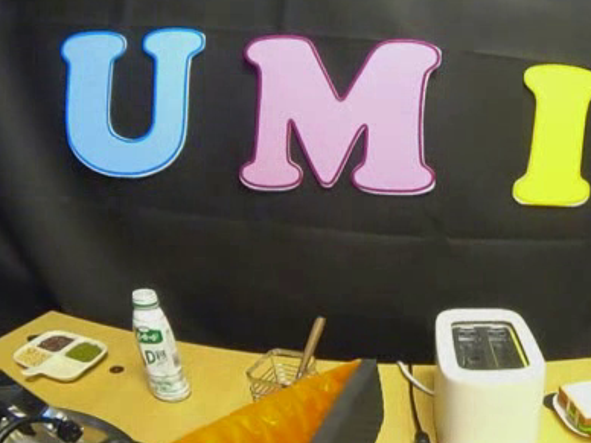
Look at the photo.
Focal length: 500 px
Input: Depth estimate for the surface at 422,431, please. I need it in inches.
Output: 24.1 inches
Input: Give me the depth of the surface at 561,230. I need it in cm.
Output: 88.2 centimetres
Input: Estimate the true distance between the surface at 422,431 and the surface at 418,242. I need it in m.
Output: 0.441 metres
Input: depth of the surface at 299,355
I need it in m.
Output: 0.719 metres
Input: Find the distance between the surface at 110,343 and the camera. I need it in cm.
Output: 94.1 centimetres
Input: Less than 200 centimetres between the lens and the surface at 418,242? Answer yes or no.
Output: yes
